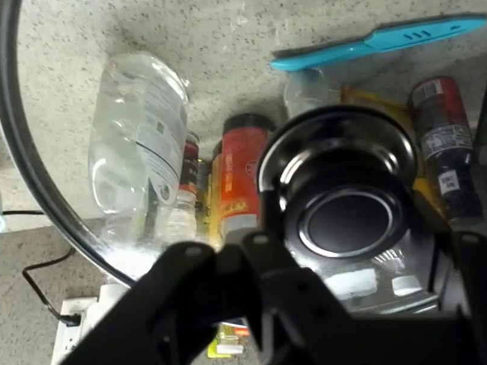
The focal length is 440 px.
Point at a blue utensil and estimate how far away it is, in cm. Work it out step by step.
Position in the image: (405, 35)
Edge pixels: (271, 64), (486, 18)
Size in the image = √((486 - 271)² + (64 - 18)²) = 220 px
True size ≈ 20.0 cm
Distance from the camera = focal length · true size / size in the image = 440 · 20.0 / 220 = 40.0 cm
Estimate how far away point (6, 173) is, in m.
0.663
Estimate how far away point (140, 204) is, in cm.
39.5
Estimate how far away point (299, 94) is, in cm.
43.9
